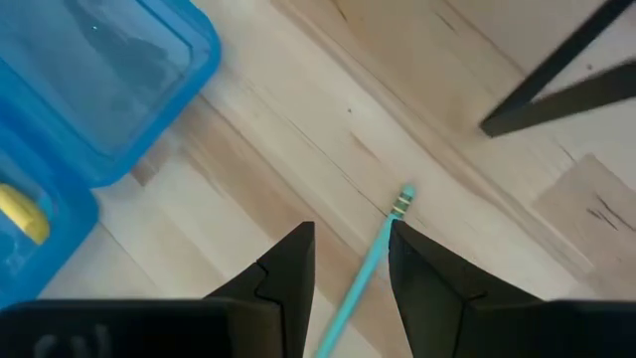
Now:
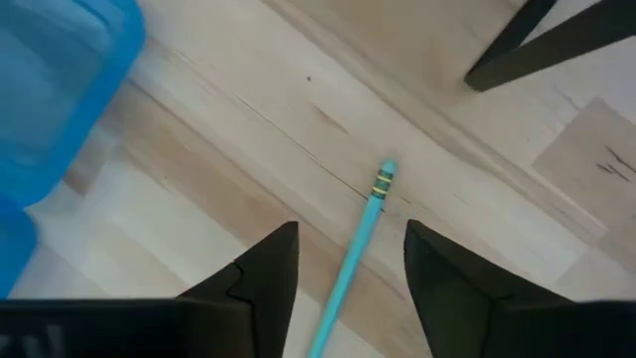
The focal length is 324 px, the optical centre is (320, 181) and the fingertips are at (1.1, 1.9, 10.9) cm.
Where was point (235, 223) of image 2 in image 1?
[270, 224]
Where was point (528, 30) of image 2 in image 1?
[535, 92]
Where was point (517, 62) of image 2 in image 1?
[526, 116]
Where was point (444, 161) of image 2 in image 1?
[456, 191]
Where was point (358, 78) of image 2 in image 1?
[391, 115]
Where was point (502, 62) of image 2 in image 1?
[513, 115]
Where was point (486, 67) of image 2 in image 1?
[499, 117]
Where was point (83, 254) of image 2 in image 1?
[134, 236]
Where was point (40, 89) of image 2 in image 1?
[126, 95]
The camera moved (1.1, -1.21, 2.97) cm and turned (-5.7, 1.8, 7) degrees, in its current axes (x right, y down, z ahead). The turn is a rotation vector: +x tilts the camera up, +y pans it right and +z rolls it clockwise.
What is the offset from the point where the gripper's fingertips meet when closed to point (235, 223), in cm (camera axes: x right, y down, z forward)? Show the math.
Same point in image 1: (270, 224)
Lens distortion: small
Without the rotation = (270, 224) rotated by (5.7, -1.8, -7) degrees = (264, 198)
Parallax in x = 264 - 235 = 29 px
Pixels from centre = 264 - 320 = -56 px
Depth = (focal length * move right - pixels from centre * move ahead) / parallax = (324 * 1.1 - (-56) * 2.97) / 29 = (356.4 - (-166.32)) / 29 = 522.72 / 29 = 18.0 cm
Right of the camera = (x - centre x) * depth / focal length = (235 - 320) * 18.0 / 324 = -4.7 cm
Down from the camera = (y - centre y) * depth / focal length = (223 - 181) * 18.0 / 324 = 2.3 cm
From the fingertips = (right, down, depth) - fingertips = (-4.7, 2.3, 18.0) - (1.1, 1.9, 10.9) = (-5.8, 0.4, 7.1) cm
Between the fingers? no
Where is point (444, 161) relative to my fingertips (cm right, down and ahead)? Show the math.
Same point in image 1: (456, 191)
Lens distortion: small
Without the rotation = (456, 191) rotated by (5.7, -1.8, -7) degrees = (443, 143)
Parallax in y = 143 - 161 = -18 px
Pixels from centre = 143 - 181 = -38 px
Depth = (focal length * move down - pixels from centre * move ahead) / parallax = (324 * (-1.21) - (-38) * 2.97) / (-18) = (-392.04 - (-112.86)) / (-18) = -279.18 / (-18) = 15.5 cm
Right of the camera = (x - centre x) * depth / focal length = (444 - 320) * 15.5 / 324 = 5.9 cm
Down from the camera = (y - centre y) * depth / focal length = (161 - 181) * 15.5 / 324 = -1.0 cm
From the fingertips = (right, down, depth) - fingertips = (5.9, -1.0, 15.5) - (1.1, 1.9, 10.9) = (4.8, -2.9, 4.6) cm
Between the fingers? no
